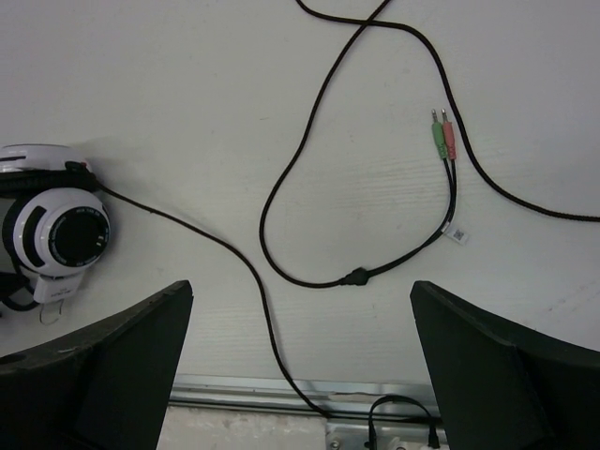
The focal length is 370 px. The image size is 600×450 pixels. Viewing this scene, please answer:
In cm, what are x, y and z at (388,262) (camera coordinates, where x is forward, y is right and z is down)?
(34.9, 7.9, 3.2)

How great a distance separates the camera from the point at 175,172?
0.42m

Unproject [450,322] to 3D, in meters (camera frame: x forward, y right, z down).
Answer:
(0.111, 0.044, 0.029)

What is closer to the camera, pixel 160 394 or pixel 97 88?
pixel 160 394

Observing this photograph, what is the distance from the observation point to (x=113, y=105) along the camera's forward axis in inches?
17.58

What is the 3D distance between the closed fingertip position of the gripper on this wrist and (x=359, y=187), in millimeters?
226

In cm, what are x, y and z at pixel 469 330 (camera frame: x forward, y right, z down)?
(9.8, 4.4, 2.8)

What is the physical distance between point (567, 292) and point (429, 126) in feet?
0.61

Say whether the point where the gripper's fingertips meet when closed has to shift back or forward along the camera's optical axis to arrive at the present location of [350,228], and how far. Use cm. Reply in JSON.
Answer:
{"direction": "forward", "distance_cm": 21.1}

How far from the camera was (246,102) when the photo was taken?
0.40 metres

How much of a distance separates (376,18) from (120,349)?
0.38 metres

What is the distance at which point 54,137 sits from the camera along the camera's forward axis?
0.47 m

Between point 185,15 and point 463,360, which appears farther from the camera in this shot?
point 185,15

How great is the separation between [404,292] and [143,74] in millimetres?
386

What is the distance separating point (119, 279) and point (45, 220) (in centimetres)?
10.9

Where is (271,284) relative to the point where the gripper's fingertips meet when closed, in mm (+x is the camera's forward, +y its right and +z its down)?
(232, -32, 35)

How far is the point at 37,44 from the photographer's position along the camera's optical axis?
0.48 metres

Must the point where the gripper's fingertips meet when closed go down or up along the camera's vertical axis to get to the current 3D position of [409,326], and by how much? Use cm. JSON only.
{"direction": "down", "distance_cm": 6.9}

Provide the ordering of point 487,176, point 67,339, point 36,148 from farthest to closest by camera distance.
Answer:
point 36,148
point 487,176
point 67,339

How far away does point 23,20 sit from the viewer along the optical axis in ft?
1.62

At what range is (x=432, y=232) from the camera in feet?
1.11

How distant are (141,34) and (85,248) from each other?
0.862 ft

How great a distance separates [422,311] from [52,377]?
0.11m

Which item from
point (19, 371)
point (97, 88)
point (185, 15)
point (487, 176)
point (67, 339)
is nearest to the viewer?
point (19, 371)

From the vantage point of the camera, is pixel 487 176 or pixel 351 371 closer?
pixel 487 176

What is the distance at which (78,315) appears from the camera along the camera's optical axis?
0.45m

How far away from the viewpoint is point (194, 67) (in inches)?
16.38
